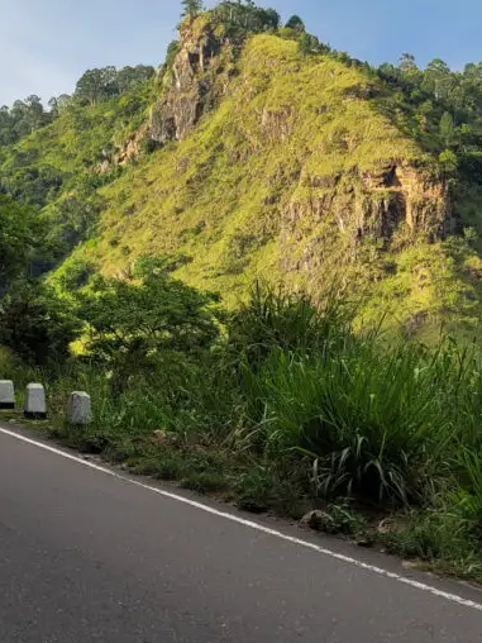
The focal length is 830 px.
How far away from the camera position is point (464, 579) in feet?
20.2

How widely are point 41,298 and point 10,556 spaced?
2390 cm

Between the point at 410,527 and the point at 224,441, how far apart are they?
3550 mm

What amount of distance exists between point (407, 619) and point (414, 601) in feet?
1.20

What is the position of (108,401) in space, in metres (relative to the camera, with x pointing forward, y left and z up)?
(13.60, 2.19, -1.31)

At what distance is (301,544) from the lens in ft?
22.6

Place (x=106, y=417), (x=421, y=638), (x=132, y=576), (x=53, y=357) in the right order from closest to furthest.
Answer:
(x=421, y=638) → (x=132, y=576) → (x=106, y=417) → (x=53, y=357)

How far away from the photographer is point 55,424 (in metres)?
13.0

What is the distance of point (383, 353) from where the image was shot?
376 inches

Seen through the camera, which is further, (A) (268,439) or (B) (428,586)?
(A) (268,439)

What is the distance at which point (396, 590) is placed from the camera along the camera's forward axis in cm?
577

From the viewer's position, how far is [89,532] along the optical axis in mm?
6967

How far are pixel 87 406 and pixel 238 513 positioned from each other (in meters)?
5.18

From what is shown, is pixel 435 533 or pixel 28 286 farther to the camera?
pixel 28 286

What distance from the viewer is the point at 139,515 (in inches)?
302

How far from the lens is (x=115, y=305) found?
69.2 ft

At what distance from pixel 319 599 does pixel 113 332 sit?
1572cm

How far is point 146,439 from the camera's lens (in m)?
11.2

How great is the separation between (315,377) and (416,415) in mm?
1188

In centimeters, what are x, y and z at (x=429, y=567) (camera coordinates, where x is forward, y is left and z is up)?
(631, -138, -180)

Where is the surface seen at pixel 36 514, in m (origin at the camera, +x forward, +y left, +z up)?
(7.54, 1.86, -1.74)

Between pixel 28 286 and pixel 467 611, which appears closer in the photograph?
pixel 467 611

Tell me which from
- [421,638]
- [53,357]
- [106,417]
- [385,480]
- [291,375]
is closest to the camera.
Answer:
[421,638]
